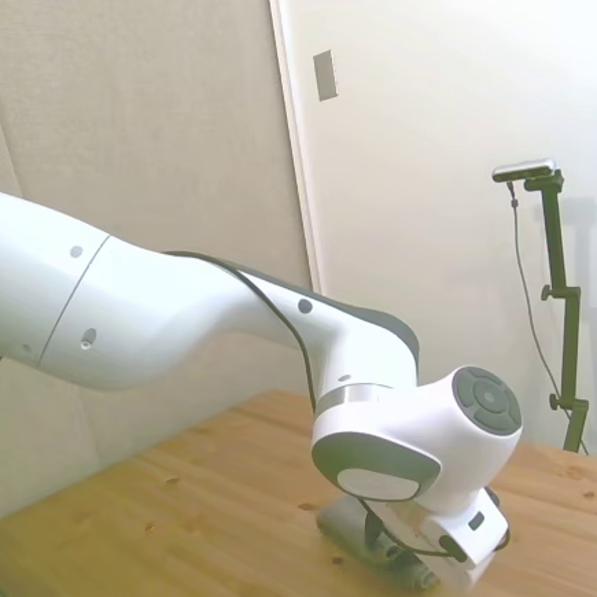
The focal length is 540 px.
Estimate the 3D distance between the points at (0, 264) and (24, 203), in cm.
5.2
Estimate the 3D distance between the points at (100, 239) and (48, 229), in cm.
3.2
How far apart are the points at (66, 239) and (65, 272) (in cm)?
2.5
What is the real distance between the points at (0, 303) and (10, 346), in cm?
3.2
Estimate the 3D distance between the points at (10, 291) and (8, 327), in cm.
2.4
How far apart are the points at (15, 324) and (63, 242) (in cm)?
6.0
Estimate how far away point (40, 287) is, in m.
0.336
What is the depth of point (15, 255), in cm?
33.3
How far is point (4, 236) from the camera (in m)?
0.333
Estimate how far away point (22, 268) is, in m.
0.333
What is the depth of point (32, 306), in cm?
33.6
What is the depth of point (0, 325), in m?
0.338
